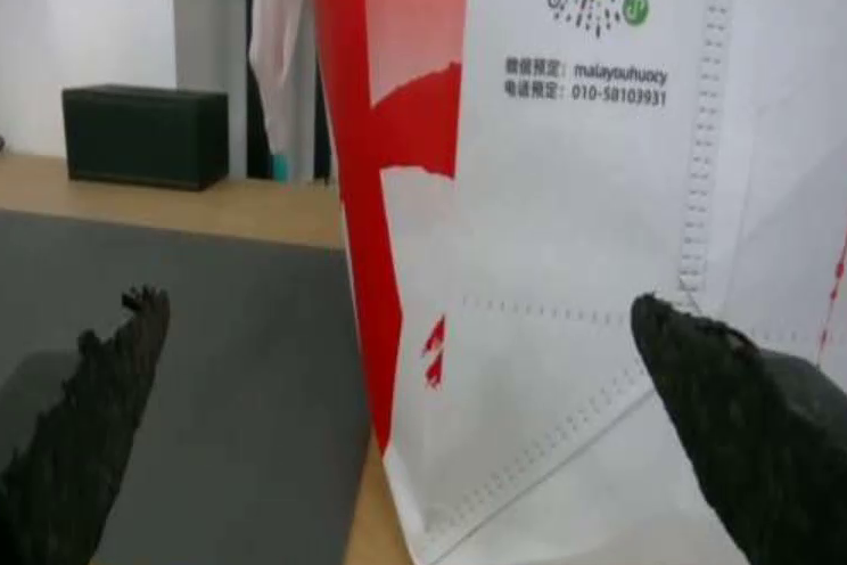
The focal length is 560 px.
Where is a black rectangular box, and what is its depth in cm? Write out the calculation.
Location: (130, 134)
Edges: (65, 129), (227, 143)
Size in pixels = √((227 - 65)² + (143 - 129)²) = 163 px
Actual size ≈ 22.5 cm
Depth = focal length × actual size / size in pixels = 560 × 22.5 / 163 = 77.3 cm
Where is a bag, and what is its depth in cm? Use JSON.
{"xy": [600, 103], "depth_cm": 19.8}
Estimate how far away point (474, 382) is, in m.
0.227
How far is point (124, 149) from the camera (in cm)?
77.9
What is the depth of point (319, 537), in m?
0.269
